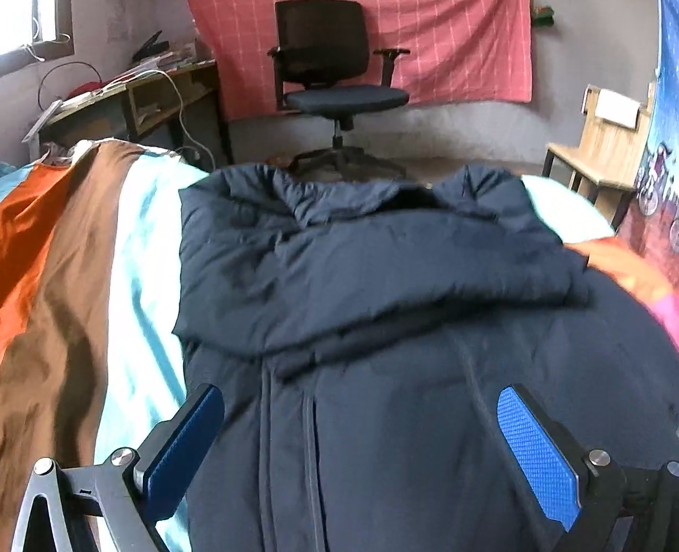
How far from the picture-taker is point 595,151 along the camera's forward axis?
1.047 m

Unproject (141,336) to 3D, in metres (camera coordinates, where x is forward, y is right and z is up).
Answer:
(0.289, -0.206, -0.059)

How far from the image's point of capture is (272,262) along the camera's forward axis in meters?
0.318

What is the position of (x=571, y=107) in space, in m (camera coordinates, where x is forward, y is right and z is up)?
(1.603, 1.559, 1.193)

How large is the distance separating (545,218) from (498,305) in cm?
31.1

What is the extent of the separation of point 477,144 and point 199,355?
6.742 feet

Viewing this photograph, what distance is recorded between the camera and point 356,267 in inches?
10.84

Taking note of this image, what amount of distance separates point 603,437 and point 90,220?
629mm

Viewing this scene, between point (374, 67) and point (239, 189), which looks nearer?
point (239, 189)

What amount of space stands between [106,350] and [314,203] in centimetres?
30.1

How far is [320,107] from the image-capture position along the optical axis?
1.111 meters

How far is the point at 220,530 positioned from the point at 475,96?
6.947 feet

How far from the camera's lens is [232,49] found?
4.268 feet

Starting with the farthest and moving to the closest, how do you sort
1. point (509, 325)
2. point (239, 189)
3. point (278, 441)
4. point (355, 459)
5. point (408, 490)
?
point (239, 189)
point (509, 325)
point (278, 441)
point (355, 459)
point (408, 490)

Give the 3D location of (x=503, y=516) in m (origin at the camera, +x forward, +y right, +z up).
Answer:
(0.133, 0.093, -0.138)

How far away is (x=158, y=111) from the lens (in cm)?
81.1

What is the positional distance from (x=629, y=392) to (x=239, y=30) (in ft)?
6.096

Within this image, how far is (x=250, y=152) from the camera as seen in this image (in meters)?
1.772

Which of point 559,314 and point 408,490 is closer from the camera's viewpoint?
point 408,490

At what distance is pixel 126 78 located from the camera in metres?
0.649

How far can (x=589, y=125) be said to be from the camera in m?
1.047

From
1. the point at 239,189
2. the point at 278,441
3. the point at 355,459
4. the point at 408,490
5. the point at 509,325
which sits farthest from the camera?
the point at 239,189

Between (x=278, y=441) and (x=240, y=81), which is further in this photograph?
(x=240, y=81)
